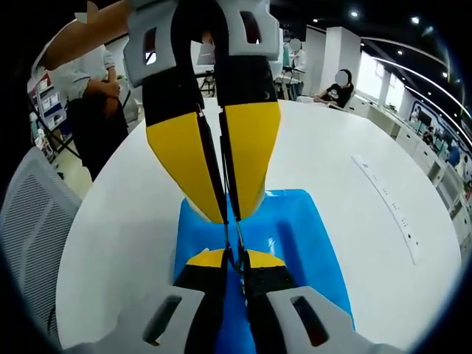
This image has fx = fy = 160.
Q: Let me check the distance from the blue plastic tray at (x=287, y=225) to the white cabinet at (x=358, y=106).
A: about 3414mm
